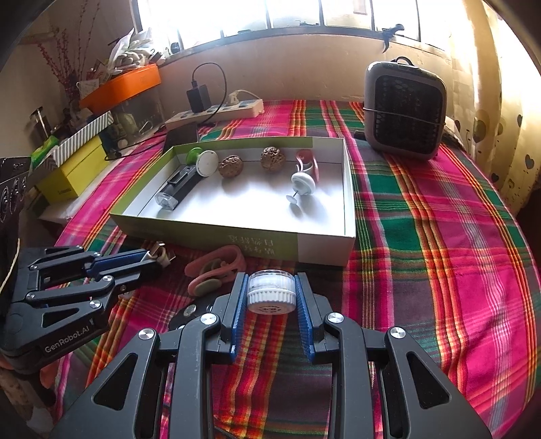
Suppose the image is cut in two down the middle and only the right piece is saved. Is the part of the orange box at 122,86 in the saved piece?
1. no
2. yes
1. no
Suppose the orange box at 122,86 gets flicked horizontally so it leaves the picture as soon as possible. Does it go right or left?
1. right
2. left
2. left
